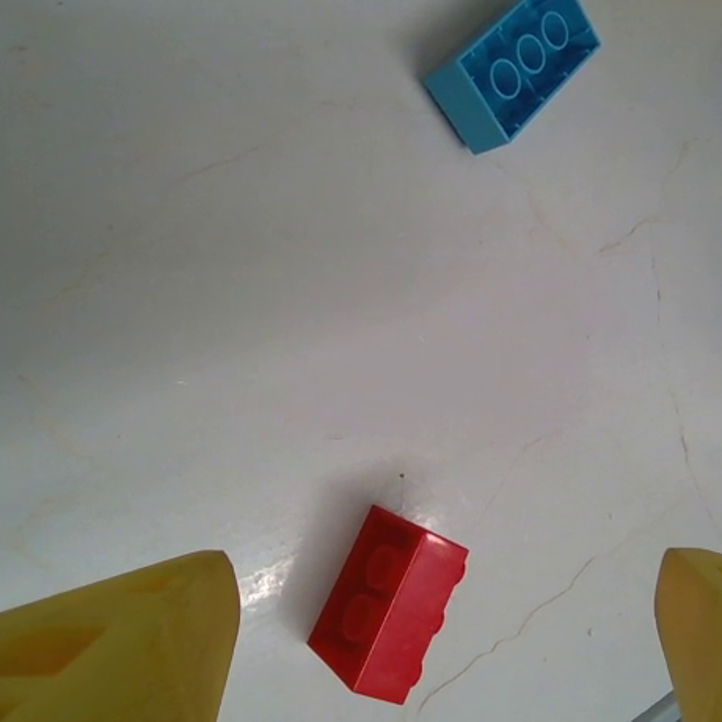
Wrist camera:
<question>Tell me how to nudge the arm so it's aiming right at the small blue brick located at <499, 82>. Reply in plain English.</question>
<answer>0.019 metres to the right and 0.064 metres up to line up with the small blue brick located at <499, 82>.</answer>
<question>Give the sideways, vertical and forward/back distances from the fingertips to the red lego. Use a full sentence.</question>
<answer>0.017 metres to the left, 0.070 metres down and 0.057 metres forward to get there.</answer>
<question>Along the gripper's forward direction, how far do the fingertips have left to the small blue brick located at <499, 82>? Tell me briefly.</question>
<answer>Roughly 0.158 metres ahead of the tips.</answer>
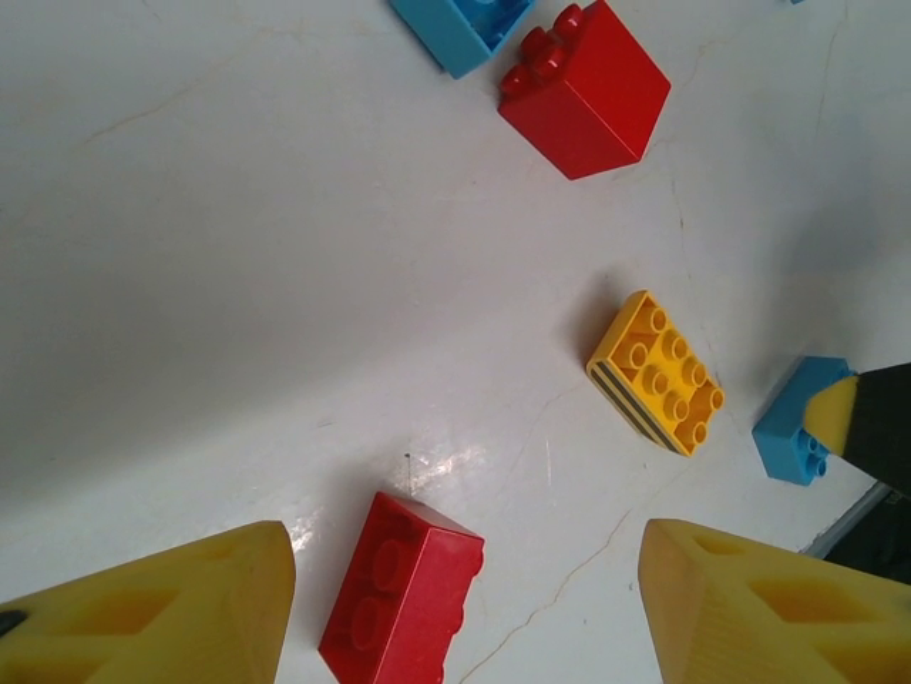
<question>Tell me how to nudge the arm so it's aiming right at the red lego located at <587, 93>. Reply in plain English.</question>
<answer>0.036 metres to the right and 0.067 metres up to line up with the red lego located at <587, 93>.</answer>
<question>Along the gripper's forward direction, how far do the fingertips have left to the yellow brick located at <646, 369>? Tell me briefly.</question>
<answer>Roughly 0.108 metres ahead of the tips.</answer>
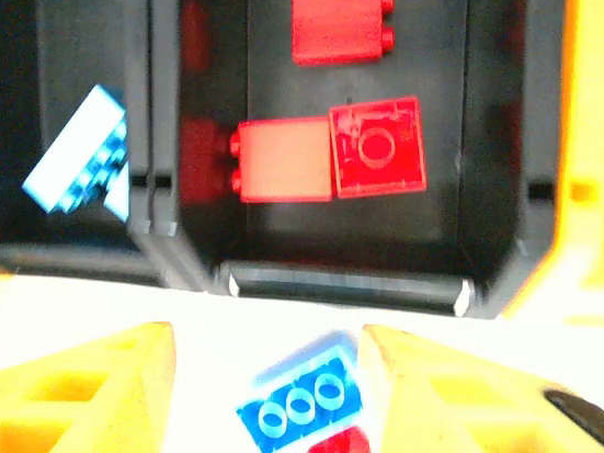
<question>Tell me how to nudge the arm so it's aiming right at the blue lego located at <306, 398>. Reply in plain English.</question>
<answer>0.018 metres to the right and 0.102 metres down to line up with the blue lego located at <306, 398>.</answer>
<question>Along the gripper's forward direction, how far do the fingertips have left to the blue lego located at <306, 398>? Tell me briefly.</question>
<answer>Roughly 0.064 metres ahead of the tips.</answer>
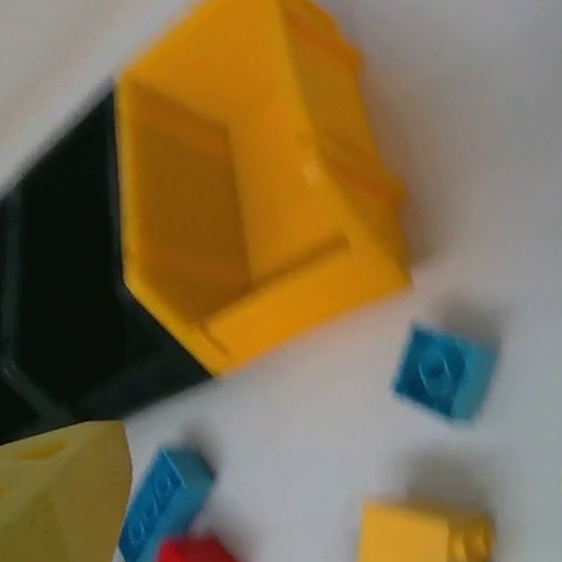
<question>Tell me how to nudge the arm so it's aiming right at the yellow brick located at <425, 553>. Reply in plain English.</question>
<answer>0.029 metres to the right and 0.124 metres down to line up with the yellow brick located at <425, 553>.</answer>
<question>Along the gripper's forward direction, how far do the fingertips have left to the yellow bin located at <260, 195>? Tell me briefly.</question>
<answer>Roughly 0.260 metres ahead of the tips.</answer>
